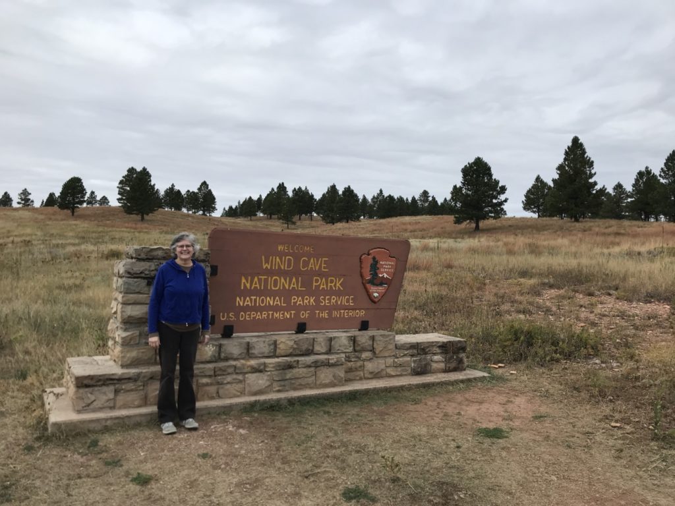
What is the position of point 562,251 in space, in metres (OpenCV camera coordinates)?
(9.70, -0.07, 21.92)

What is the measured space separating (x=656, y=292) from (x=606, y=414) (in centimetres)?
831

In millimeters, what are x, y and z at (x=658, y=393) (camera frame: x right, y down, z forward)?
(4011, 1748, 6348)

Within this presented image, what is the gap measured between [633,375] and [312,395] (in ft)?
14.9

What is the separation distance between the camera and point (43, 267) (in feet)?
58.4

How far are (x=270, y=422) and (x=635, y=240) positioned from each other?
2984 centimetres

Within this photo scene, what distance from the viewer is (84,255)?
22.2m

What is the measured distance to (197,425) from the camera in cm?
508

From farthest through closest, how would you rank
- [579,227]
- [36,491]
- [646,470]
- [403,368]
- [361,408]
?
[579,227] > [403,368] > [361,408] > [646,470] > [36,491]

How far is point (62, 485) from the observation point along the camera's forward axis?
3.90 metres

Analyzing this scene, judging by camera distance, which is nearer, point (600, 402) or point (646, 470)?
point (646, 470)

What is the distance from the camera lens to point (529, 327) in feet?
30.0

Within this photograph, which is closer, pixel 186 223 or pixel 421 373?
pixel 421 373

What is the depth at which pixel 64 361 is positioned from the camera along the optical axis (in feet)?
23.0

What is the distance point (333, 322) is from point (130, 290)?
2.66 m

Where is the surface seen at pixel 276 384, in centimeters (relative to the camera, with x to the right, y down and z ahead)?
(-73, 157, 607)

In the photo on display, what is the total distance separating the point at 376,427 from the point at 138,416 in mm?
2432

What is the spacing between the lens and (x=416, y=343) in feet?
23.9

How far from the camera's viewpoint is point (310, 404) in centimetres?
602

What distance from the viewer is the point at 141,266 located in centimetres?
530

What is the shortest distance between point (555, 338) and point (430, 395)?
3389 millimetres

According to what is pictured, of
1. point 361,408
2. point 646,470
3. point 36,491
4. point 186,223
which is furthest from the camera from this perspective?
point 186,223

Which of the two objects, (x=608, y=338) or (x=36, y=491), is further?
(x=608, y=338)
